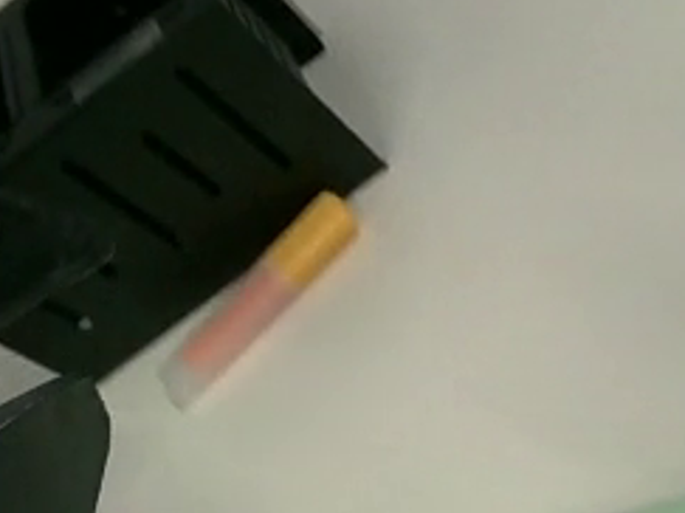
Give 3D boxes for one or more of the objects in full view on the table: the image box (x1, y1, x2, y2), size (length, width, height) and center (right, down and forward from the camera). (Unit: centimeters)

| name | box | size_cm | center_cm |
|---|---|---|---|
| orange capped tube | [161, 192, 358, 409] | [11.9, 2.1, 1.7] | [-3.8, 2.0, 51.2] |

